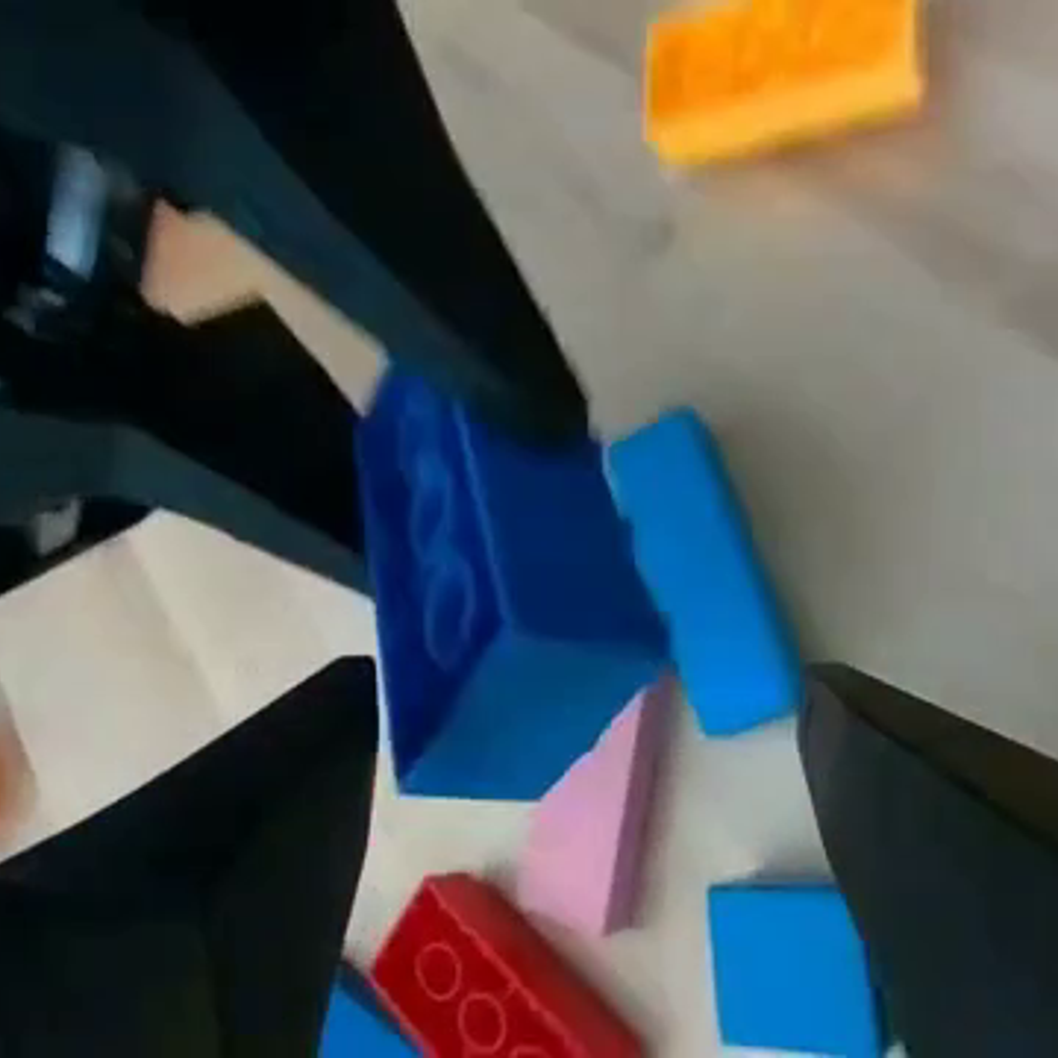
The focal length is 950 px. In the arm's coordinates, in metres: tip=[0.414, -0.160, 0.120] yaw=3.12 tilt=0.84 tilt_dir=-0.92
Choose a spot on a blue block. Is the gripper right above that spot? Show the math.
Blue block: at (518, 621)
Going straight down, the gripper lands at: (566, 703)
Error right in the image ~ 0.004 m
Error up in the image ~ 0.007 m
Image right, in the arm's axes = (cos(yaw), sin(yaw)) = (cos(3.12), sin(3.12)) = (-1.000, 0.022)
Image up, in the arm's axes = (-sin(yaw), cos(yaw)) = (-0.022, -1.000)
Move = error right * image right + error up * image up = 0.004 * (-1.000, 0.022) + 0.007 * (-0.022, -1.000) = (-0.004, -0.007) m
Target = tip + move = (0.414, -0.160) + (-0.004, -0.007) = (0.410, -0.167) m
Length of the move = sqrt((-0.004)**2 + (-0.007)**2) = 0.008 m
Lined up (within 0.02 m)? 0.008 < 0.02, so yes
